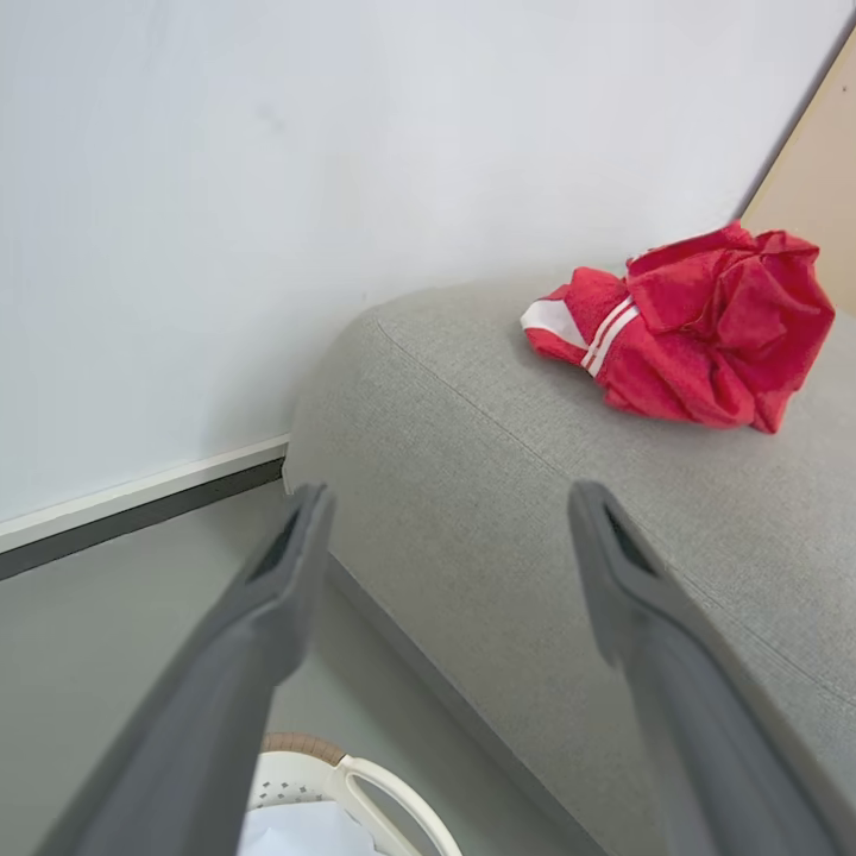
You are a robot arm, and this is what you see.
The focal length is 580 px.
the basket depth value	39 cm
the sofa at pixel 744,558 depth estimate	39 cm
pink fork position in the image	pink fork not found
